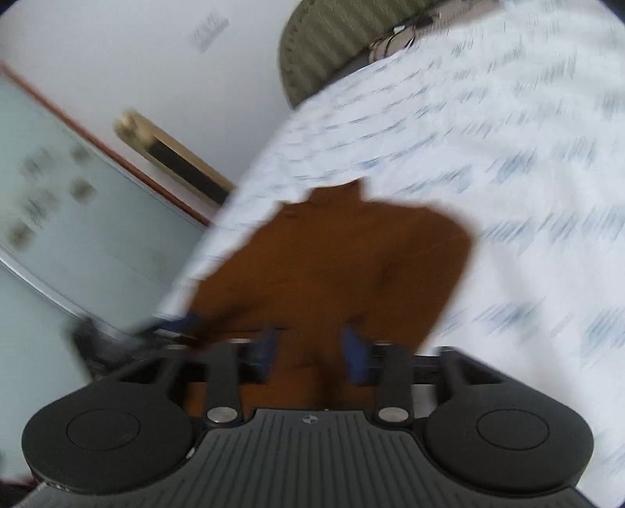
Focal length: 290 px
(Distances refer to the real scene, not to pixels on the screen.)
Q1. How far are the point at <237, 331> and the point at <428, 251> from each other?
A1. 23.1 centimeters.

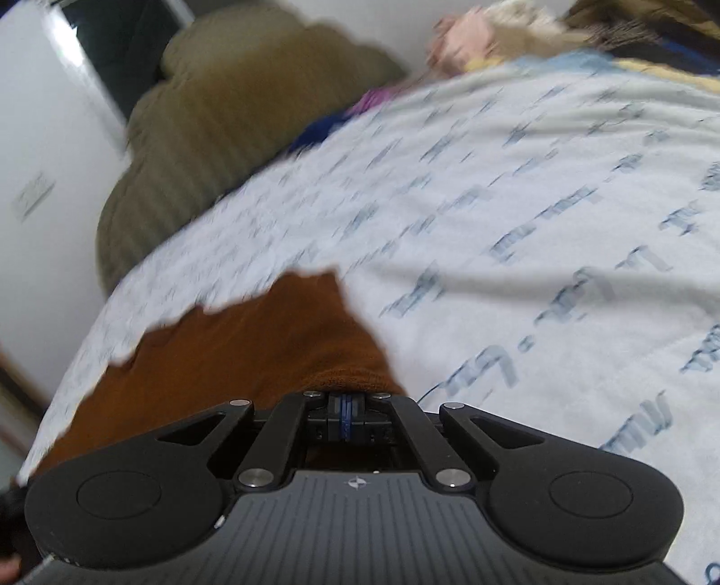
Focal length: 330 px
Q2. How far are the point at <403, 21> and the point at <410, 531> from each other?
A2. 231.7 centimeters.

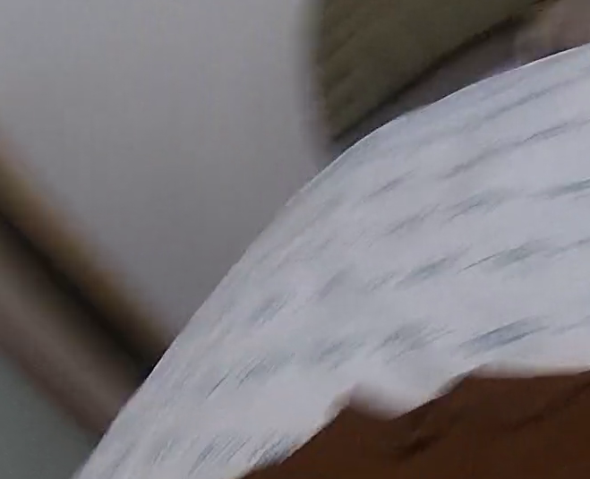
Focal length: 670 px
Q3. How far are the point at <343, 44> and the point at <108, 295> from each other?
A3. 55.5 centimeters.

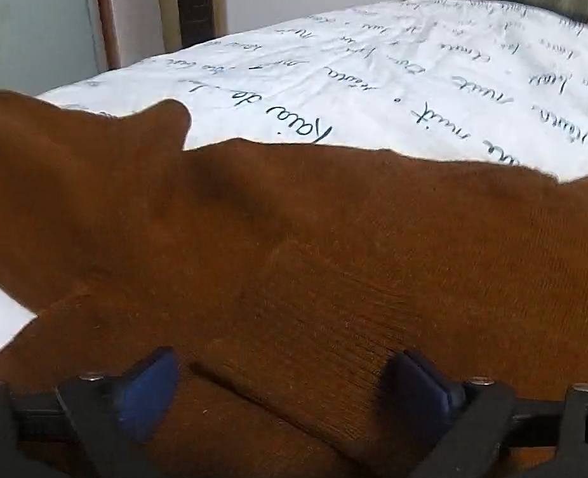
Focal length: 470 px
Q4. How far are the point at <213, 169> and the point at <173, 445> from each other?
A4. 12.5 centimeters.

